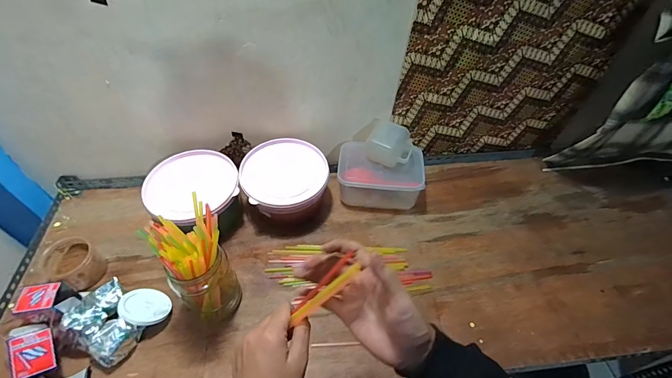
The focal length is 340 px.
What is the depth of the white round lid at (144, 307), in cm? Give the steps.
Opposite edges: (117, 307), (172, 307)
True span ~ 10.2 cm
Span in pixels = 172 - 117 = 55 px
Depth = focal length * true span / span in pixels = 340 * 10.2 / 55 = 63.1 cm
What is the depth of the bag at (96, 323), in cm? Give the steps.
Opposite edges: (59, 331), (119, 281)
True span ~ 13.7 cm
Span in pixels = sqrt((119 - 59)**2 + (331 - 281)**2) = 78 px
Depth = focal length * true span / span in pixels = 340 * 13.7 / 78 = 59.7 cm
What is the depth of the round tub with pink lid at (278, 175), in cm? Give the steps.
Opposite edges: (238, 179), (328, 179)
True span ~ 20.4 cm
Span in pixels = 328 - 238 = 90 px
Depth = focal length * true span / span in pixels = 340 * 20.4 / 90 = 77.1 cm
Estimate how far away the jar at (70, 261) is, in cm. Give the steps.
Opposite edges: (41, 265), (107, 265)
True span ~ 13.2 cm
Span in pixels = 107 - 41 = 66 px
Depth = focal length * true span / span in pixels = 340 * 13.2 / 66 = 68.0 cm
